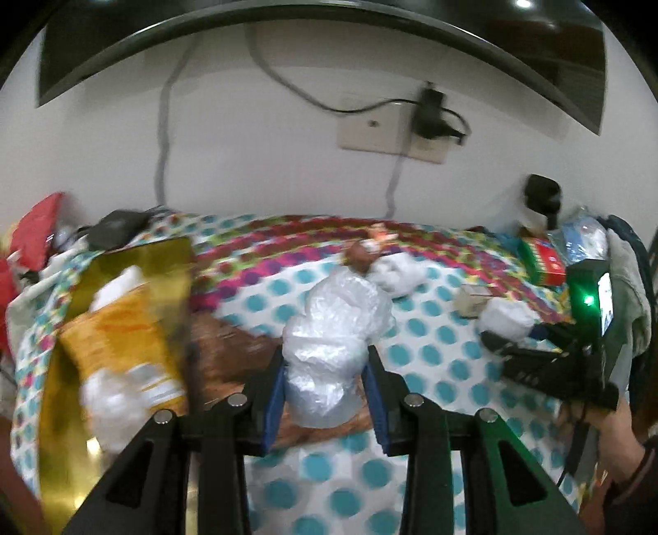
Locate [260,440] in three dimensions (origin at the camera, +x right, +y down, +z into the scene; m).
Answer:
(-0.019, 0.047, 0.063)

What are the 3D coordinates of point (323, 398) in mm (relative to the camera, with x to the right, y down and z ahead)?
(-1, 45, 91)

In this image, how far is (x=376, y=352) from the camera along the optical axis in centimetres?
10.9

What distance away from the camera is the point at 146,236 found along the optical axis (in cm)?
32.7

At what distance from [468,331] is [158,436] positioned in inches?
11.34

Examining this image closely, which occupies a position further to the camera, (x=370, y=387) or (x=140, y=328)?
(x=140, y=328)

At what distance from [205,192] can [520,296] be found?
1.722ft

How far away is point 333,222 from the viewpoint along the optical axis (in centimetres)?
38.8

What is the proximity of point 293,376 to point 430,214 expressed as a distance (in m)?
0.40

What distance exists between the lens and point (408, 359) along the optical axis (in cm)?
22.3

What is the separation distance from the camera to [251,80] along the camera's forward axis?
251 millimetres

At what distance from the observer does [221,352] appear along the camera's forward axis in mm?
171

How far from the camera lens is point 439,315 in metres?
0.26

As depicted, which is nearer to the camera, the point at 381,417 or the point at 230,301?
the point at 381,417

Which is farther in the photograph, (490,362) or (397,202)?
(397,202)

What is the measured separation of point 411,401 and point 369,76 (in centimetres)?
36.7

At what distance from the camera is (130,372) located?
0.14m

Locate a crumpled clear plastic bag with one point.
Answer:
[329, 350]
